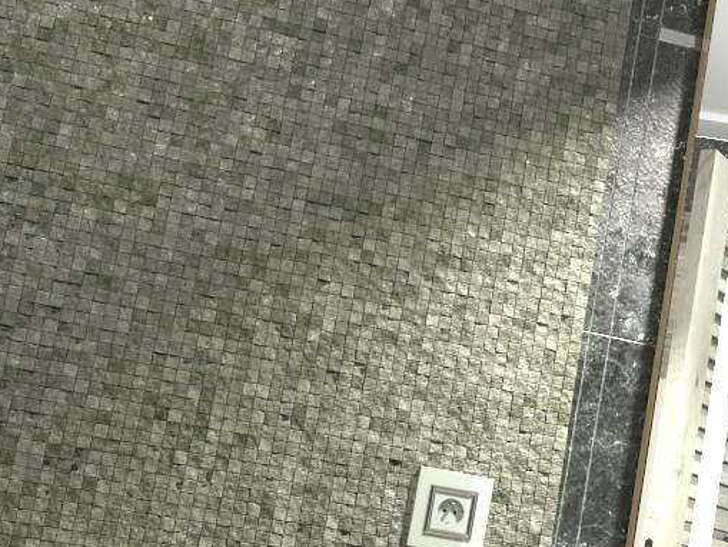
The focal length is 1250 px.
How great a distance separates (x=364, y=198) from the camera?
81.9 inches

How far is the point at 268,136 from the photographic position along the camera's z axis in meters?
2.09

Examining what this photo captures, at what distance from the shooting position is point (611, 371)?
2077mm

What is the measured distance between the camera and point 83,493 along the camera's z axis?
6.41 feet

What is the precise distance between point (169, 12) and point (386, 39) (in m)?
0.35

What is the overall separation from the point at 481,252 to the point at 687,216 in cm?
36

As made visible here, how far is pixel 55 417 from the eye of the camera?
1970 millimetres

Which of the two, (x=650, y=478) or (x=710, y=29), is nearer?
(x=650, y=478)

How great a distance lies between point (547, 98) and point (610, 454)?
62cm

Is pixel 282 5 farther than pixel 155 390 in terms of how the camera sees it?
Yes

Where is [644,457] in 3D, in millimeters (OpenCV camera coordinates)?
(463, 305, 2023)

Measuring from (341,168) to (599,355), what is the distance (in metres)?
0.53

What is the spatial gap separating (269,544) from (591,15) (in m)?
1.05

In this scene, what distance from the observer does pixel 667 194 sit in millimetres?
2146

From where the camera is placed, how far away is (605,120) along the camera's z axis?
7.07 feet

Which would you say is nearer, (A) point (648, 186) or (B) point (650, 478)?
(B) point (650, 478)

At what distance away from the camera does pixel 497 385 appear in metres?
2.05

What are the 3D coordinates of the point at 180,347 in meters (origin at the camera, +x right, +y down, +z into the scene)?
(-0.28, 0.12, 2.01)

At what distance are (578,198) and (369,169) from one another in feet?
1.17

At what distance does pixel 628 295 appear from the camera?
6.91ft

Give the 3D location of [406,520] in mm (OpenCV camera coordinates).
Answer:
(68, 395, 1993)
